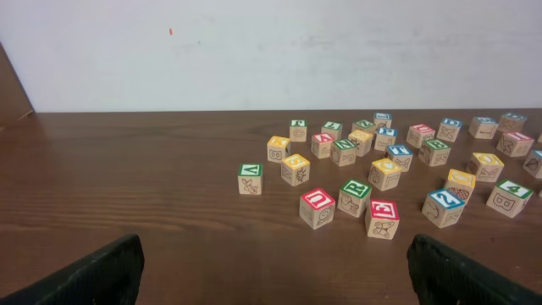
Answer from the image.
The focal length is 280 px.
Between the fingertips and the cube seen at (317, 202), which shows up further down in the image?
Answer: The fingertips
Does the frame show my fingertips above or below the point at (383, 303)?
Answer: Above
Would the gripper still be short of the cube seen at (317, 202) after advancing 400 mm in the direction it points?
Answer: No
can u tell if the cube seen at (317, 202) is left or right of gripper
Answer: Right
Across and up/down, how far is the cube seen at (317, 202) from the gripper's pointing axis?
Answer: Right: 50 mm, down: 116 mm
